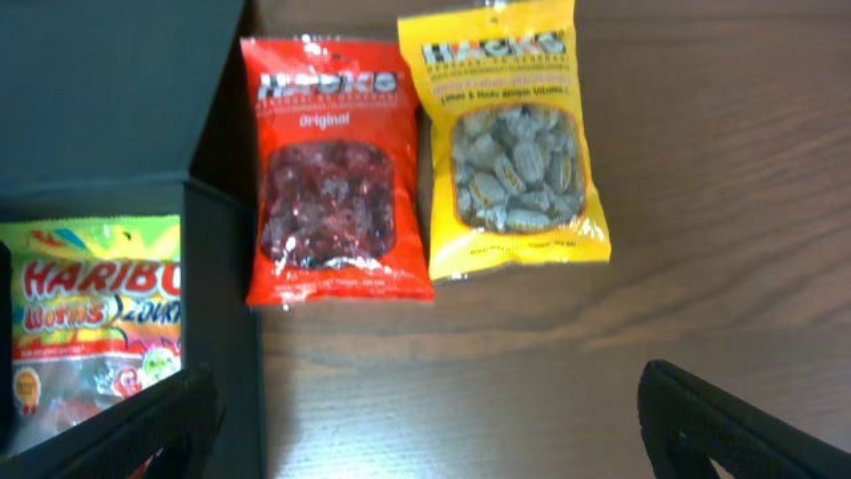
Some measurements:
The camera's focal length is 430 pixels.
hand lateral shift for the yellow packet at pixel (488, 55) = right by 3.9 cm
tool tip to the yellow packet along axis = 21.2 cm
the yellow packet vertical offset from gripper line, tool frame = up by 6.3 cm
